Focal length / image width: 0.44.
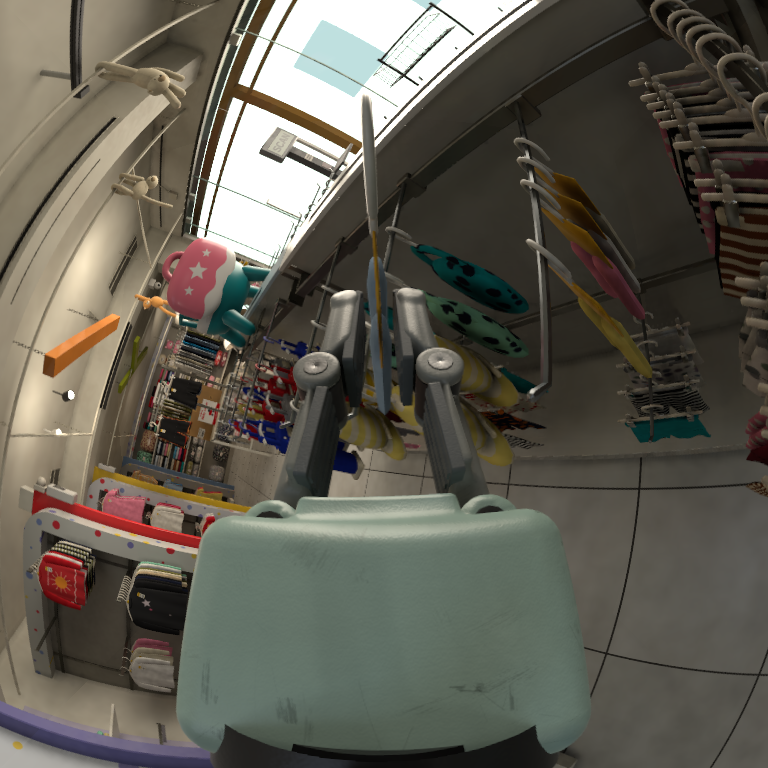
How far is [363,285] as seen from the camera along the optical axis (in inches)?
37.41

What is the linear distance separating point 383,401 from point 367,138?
0.193 metres

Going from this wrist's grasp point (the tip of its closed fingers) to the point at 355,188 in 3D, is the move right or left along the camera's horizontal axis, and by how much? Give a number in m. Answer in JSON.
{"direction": "left", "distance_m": 0.055}

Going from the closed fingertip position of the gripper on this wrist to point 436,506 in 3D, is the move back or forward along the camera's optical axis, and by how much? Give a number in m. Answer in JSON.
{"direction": "back", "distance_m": 0.073}

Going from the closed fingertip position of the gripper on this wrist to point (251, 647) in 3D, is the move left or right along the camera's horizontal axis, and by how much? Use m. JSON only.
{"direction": "left", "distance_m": 0.019}

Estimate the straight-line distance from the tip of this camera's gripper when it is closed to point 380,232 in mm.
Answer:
666

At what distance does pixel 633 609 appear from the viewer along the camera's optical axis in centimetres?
69.9

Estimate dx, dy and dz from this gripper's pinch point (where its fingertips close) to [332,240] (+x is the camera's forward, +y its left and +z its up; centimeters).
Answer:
(63.5, 12.4, 33.0)

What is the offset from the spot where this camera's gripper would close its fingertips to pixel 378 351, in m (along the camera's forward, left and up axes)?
(0.043, 0.001, -0.003)

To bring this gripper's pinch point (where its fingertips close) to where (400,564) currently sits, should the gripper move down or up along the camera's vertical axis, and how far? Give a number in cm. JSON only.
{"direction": "down", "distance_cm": 4.9}

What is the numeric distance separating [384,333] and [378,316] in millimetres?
57

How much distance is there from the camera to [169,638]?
173.1 cm

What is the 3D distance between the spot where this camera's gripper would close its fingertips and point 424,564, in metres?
0.099

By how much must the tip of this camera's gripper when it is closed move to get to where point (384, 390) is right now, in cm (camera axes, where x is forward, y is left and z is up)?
(9.0, -0.2, -2.5)

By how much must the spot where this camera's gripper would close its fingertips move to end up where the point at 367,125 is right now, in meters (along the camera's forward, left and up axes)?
(-0.064, 0.002, 0.048)

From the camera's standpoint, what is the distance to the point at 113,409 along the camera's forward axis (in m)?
3.995

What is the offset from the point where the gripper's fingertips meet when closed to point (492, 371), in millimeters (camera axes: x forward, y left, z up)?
(302, -147, -4)

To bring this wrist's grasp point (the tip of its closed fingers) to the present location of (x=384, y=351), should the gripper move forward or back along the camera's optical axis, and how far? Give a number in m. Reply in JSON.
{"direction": "forward", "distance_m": 0.043}

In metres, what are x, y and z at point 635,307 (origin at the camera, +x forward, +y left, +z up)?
(0.320, -0.300, 0.091)
